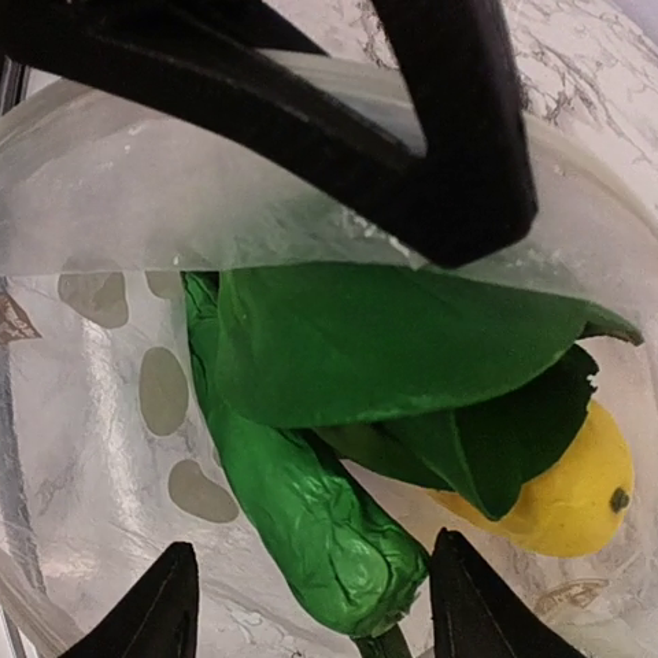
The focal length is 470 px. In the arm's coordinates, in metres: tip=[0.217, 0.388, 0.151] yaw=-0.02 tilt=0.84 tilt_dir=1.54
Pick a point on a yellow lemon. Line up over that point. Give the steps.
Yellow lemon: pixel (568, 513)
Where the gripper would land: (310, 565)
Offset right in the picture ≈ 0.070 m
Offset up in the picture ≈ 0.005 m
Picture right, in the arm's axes = (cos(yaw), sin(yaw)) = (cos(-0.02), sin(-0.02)) = (1.000, -0.020)
Picture up, in the arm's axes = (-sin(yaw), cos(yaw)) = (0.020, 1.000)
Move = offset right × picture right + offset up × picture up = 0.070 × (1.000, -0.020) + 0.005 × (0.020, 1.000) = (0.070, 0.004) m
Target = tip + move = (0.217, 0.388) + (0.070, 0.004) = (0.287, 0.392) m
Length of the move = √(0.070² + 0.004²) = 0.070 m
Lined up to begin with (within 0.02 m)? 0.070 ≥ 0.02, so no
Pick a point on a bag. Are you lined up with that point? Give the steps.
Bag: pixel (34, 376)
Where the gripper would land: (310, 565)
Offset right in the picture ≈ -0.164 m
Offset up in the picture ≈ 0.082 m
Picture right, in the arm's axes = (cos(yaw), sin(yaw)) = (cos(-0.02), sin(-0.02)) = (1.000, -0.020)
Picture up, in the arm's axes = (-sin(yaw), cos(yaw)) = (0.020, 1.000)
Move = offset right × picture right + offset up × picture up = -0.164 × (1.000, -0.020) + 0.082 × (0.020, 1.000) = (-0.162, 0.085) m
Target = tip + move = (0.217, 0.388) + (-0.162, 0.085) = (0.055, 0.473) m
Length of the move = √((-0.162)² + 0.085²) = 0.183 m
Lined up (within 0.02 m)? 0.183 ≥ 0.02, so no
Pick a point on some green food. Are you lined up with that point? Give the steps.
Green food: pixel (354, 569)
Where the gripper would land: (310, 565)
Offset right in the picture ≈ 0.009 m
Offset up in the picture ≈ 0.000 m
Picture right, in the arm's axes = (cos(yaw), sin(yaw)) = (cos(-0.02), sin(-0.02)) = (1.000, -0.020)
Picture up, in the arm's axes = (-sin(yaw), cos(yaw)) = (0.020, 1.000)
Move = offset right × picture right + offset up × picture up = 0.009 × (1.000, -0.020) + 0.000 × (0.020, 1.000) = (0.009, 0.000) m
Target = tip + move = (0.217, 0.388) + (0.009, 0.000) = (0.226, 0.388) m
Length of the move = √(0.009² + 0.000²) = 0.009 m
Lined up (within 0.02 m)? 0.009 < 0.02, so yes
